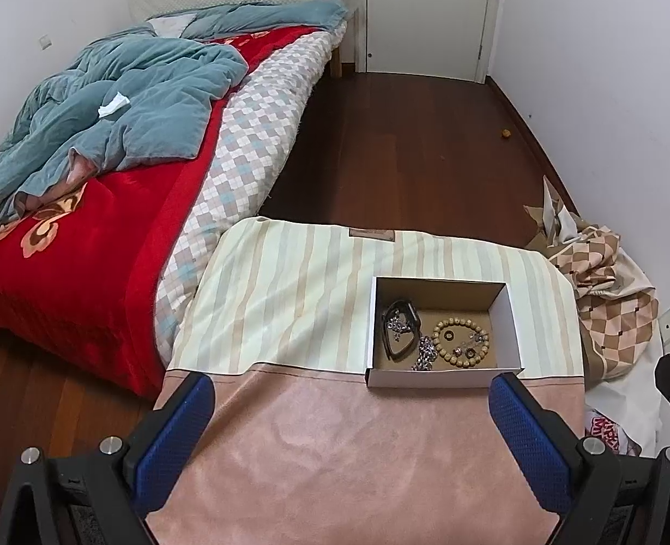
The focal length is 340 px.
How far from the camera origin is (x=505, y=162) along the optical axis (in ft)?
4.59

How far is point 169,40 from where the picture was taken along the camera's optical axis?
80.2cm

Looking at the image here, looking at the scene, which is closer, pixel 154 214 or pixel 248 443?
pixel 248 443

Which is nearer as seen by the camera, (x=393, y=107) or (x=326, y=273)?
(x=326, y=273)

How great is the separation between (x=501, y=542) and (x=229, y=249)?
573 millimetres

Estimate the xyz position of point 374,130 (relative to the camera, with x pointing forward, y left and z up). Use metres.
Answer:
(1.566, -0.192, 0.715)

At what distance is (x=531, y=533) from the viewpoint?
0.26 meters

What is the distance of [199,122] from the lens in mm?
652

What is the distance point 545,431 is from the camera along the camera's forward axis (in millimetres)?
71

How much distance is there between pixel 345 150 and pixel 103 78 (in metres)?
1.07

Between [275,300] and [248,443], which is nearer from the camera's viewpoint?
[248,443]

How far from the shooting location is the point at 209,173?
622 mm

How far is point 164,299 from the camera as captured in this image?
17.76 inches

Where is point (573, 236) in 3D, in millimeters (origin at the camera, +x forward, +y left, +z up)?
(838, -735, 114)

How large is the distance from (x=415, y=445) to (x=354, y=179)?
1141 mm

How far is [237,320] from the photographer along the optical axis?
0.45m

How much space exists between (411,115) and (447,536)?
1.83 meters

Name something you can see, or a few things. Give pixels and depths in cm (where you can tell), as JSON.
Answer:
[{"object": "chain", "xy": [424, 357]}, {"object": "dark bangle", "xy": [398, 329]}, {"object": "beads", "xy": [459, 341], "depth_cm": 42.2}, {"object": "bench", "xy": [348, 452], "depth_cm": 34.9}, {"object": "box", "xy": [443, 378], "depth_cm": 35.3}]
